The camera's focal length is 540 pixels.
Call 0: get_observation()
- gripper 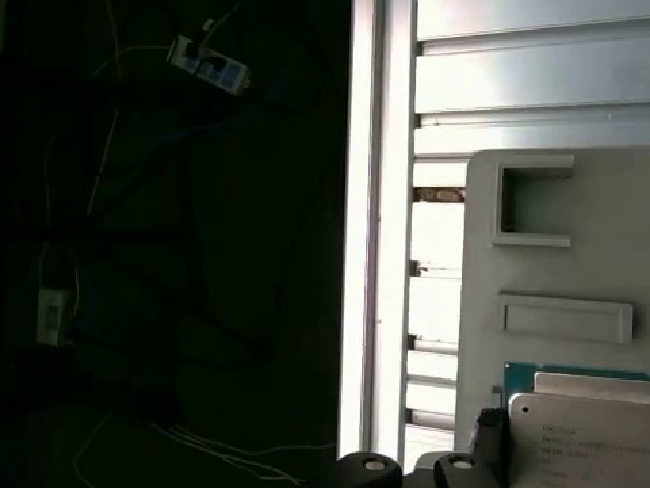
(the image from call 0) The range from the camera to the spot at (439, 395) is 10.5 in.
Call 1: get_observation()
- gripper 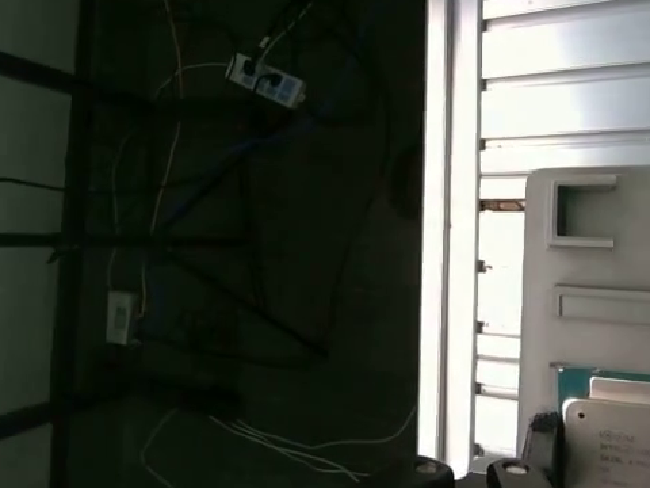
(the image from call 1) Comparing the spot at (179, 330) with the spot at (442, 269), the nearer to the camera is the spot at (442, 269).
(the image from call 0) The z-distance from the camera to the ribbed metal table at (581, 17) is 9.1 in.
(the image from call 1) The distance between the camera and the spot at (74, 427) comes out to 55.0 in.
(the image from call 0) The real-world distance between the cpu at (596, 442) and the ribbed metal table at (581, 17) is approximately 7.1 in.
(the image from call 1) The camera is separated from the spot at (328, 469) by 45.8 in.
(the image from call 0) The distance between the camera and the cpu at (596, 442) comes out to 5.4 in.
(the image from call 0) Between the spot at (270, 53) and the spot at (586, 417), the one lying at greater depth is the spot at (270, 53).
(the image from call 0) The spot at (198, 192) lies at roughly 47.0 in from the camera.
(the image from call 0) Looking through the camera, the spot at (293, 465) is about 44.6 in away.
